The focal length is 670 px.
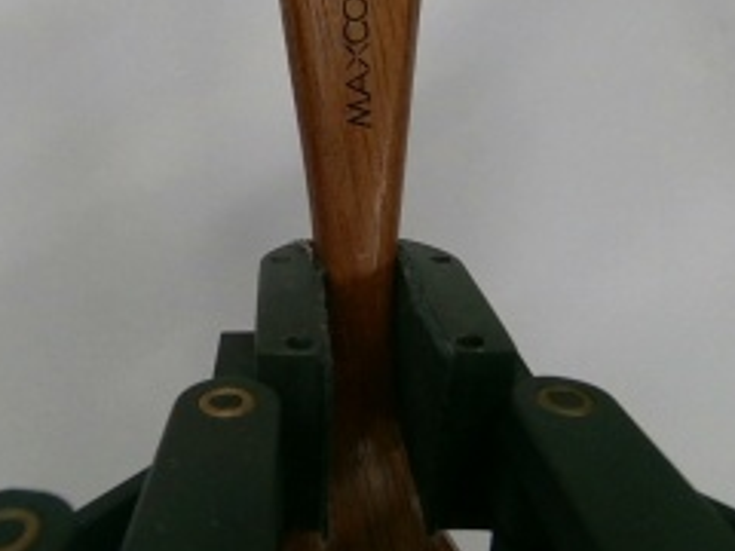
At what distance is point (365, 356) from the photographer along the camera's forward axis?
0.096 meters

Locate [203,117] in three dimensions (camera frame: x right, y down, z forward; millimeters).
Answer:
(-46, -44, 181)

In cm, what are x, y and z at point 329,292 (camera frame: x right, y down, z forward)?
(-0.6, 0.2, 9.6)

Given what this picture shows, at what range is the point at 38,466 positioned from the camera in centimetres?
15.1

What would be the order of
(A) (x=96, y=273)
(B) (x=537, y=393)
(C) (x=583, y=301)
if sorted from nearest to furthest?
(B) (x=537, y=393) → (A) (x=96, y=273) → (C) (x=583, y=301)

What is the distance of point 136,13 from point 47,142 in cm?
4.7

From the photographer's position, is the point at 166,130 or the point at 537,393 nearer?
the point at 537,393

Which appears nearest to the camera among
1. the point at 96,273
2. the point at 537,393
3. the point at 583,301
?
the point at 537,393

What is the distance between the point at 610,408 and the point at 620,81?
0.522 ft

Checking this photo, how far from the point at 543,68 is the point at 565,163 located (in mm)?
31

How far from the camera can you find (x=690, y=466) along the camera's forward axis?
0.179 meters

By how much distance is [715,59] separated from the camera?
0.213 meters

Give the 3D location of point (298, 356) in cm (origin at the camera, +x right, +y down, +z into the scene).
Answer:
(-0.8, 0.9, 7.5)

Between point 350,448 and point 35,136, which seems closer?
point 350,448

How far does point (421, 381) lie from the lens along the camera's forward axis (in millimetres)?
84

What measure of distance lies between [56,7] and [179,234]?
0.079m

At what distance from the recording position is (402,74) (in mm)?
91

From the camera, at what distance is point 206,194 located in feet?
0.575

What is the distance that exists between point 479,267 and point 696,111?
85mm

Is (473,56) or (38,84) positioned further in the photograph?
(473,56)

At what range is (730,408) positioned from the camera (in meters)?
0.185

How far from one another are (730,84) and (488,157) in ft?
0.264

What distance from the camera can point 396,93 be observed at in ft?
0.297
